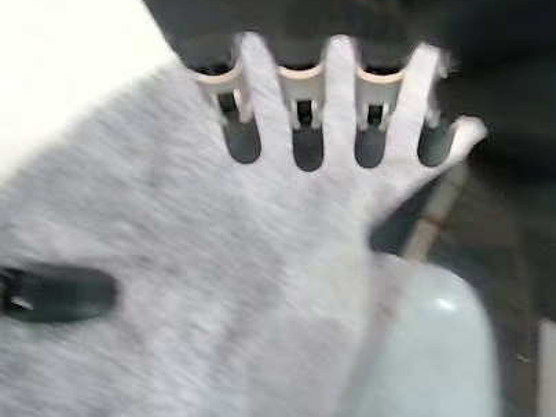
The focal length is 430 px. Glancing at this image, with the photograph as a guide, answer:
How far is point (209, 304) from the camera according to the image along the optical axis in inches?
24.32

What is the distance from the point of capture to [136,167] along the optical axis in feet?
2.10

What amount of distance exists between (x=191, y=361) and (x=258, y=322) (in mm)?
103

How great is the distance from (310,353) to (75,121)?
0.46m

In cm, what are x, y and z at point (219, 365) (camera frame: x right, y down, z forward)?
(-8.2, 22.0, 60.0)

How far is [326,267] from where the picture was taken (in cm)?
67.9

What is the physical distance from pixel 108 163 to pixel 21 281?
188mm

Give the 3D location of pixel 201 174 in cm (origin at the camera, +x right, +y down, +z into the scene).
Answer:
(-11.0, -4.8, 66.2)

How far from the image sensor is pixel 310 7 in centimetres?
7.9

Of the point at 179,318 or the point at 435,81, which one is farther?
the point at 179,318

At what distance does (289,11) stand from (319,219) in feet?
2.03

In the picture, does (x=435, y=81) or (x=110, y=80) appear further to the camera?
(x=110, y=80)

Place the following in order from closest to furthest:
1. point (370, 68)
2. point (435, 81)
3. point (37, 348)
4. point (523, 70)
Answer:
point (523, 70)
point (435, 81)
point (370, 68)
point (37, 348)

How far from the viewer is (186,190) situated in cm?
65.1

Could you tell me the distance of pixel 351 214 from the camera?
714 millimetres

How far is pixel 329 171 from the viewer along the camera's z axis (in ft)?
2.37

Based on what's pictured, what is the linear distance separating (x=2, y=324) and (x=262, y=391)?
331 millimetres

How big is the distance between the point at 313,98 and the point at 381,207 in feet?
1.98

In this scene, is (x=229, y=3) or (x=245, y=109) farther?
(x=245, y=109)

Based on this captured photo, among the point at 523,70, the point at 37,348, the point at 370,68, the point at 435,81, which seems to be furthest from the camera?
the point at 37,348

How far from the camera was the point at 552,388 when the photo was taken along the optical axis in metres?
0.07

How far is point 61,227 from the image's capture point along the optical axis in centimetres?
59.8

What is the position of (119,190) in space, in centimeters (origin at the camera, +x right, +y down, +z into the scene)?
(-21.2, -2.1, 62.8)
